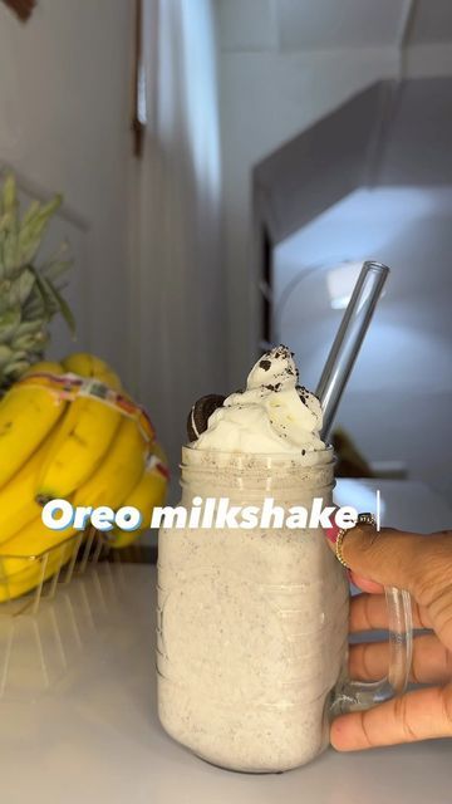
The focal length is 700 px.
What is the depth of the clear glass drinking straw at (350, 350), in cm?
45.5
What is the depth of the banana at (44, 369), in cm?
63.2
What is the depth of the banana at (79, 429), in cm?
58.7
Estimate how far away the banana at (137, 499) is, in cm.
69.4
